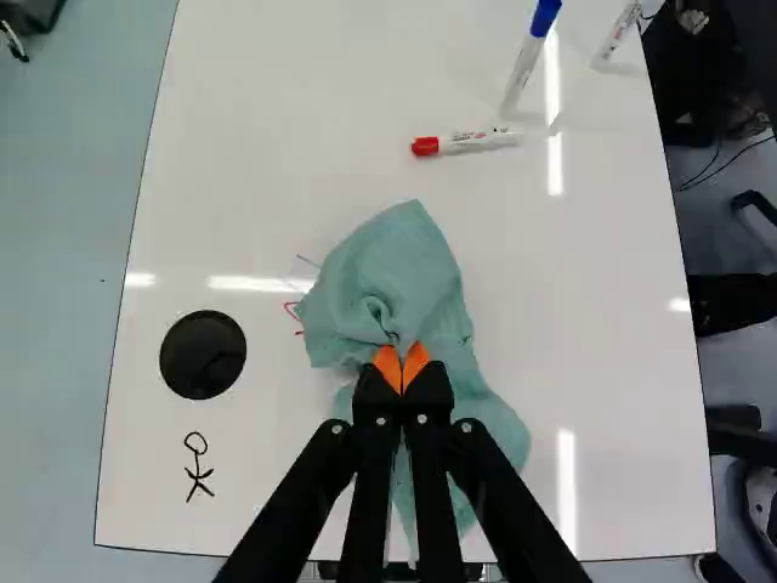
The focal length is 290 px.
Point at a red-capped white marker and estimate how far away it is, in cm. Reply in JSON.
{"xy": [492, 139], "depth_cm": 31.7}
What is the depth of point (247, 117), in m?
0.34
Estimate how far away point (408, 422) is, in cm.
13.1
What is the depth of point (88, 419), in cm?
103.3
